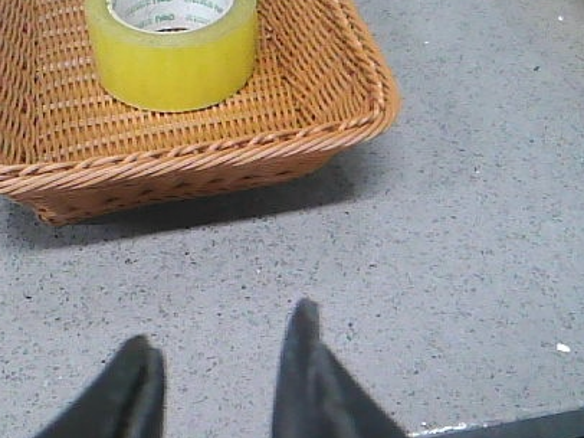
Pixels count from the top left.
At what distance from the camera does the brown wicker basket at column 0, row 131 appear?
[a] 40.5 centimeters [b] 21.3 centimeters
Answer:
a
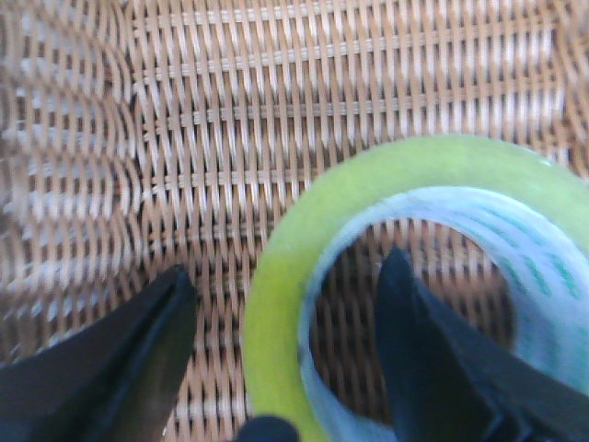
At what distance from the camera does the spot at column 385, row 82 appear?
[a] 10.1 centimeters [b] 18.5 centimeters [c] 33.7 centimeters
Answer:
b
